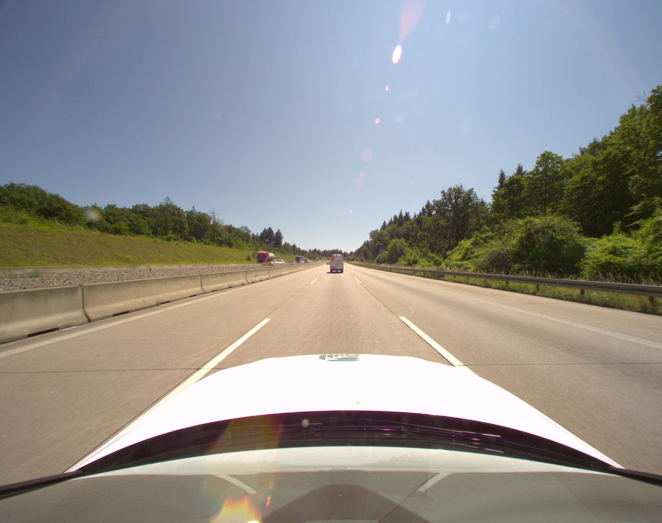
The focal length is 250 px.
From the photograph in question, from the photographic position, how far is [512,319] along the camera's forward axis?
6285 millimetres

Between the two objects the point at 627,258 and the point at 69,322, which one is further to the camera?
the point at 627,258

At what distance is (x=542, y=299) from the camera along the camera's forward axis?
9245mm

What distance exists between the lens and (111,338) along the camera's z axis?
5237mm

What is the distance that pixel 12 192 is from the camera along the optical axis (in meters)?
73.2

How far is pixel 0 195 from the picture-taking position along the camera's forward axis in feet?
233

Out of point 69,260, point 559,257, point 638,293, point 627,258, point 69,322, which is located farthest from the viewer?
point 69,260

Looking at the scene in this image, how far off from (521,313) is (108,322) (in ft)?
37.6

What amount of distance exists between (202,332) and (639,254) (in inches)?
668

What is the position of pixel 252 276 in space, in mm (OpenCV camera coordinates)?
(-6749, 1305, 20209)

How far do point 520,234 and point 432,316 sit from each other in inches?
594

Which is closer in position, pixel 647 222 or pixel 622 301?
pixel 622 301

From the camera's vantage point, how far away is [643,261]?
10.4 m

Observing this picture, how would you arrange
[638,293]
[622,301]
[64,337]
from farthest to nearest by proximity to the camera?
[622,301]
[638,293]
[64,337]

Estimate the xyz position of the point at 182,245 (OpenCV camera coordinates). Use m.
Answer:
(-37.01, -3.61, 60.02)

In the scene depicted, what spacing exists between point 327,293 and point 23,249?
3589 cm

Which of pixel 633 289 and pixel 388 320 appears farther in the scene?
pixel 633 289

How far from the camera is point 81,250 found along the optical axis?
32.6 m

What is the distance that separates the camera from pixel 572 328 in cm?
538

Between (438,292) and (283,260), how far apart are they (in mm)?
54201

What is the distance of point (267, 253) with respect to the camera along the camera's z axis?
74116 mm

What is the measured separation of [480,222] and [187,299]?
197 feet

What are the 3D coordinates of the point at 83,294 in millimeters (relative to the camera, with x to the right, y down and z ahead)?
(-6875, 928, 6765)
